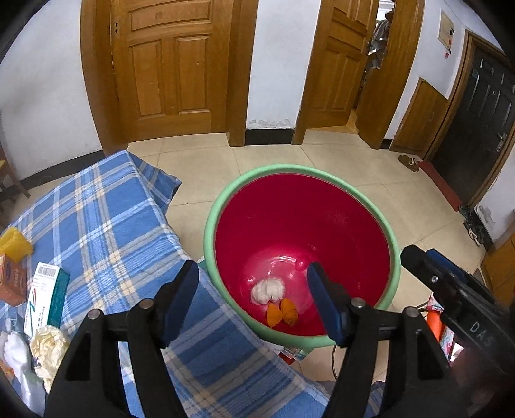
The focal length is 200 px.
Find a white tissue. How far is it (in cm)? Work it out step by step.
Location: (269, 289)
Edge pixels: (250, 294), (284, 287)
Size in pixels = sqrt((284 - 250)**2 + (294 - 287)**2) = 35 px
Actual size ~ 7.2 cm
Depth = focal length * actual size / size in pixels = 200 * 7.2 / 35 = 41.1 cm
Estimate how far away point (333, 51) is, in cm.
108.3
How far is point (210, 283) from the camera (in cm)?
16.1
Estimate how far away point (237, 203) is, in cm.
26.9
